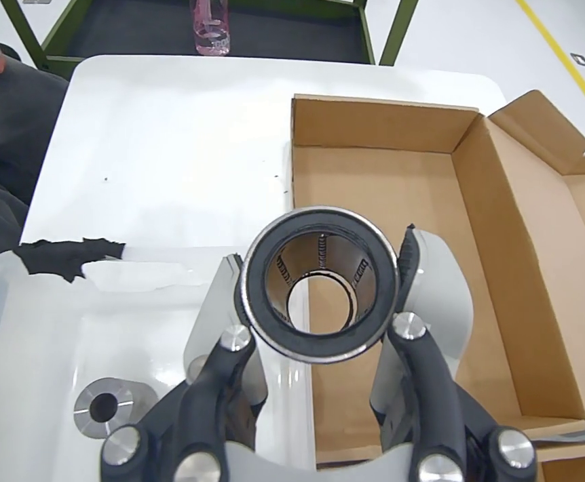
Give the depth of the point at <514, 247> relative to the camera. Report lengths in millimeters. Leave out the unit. 284
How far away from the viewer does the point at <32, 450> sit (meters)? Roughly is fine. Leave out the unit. 0.24
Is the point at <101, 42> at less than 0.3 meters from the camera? No.
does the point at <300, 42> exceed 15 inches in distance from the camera Yes.
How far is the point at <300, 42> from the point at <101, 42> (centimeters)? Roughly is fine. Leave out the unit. 43
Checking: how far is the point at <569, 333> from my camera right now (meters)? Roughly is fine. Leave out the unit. 0.23
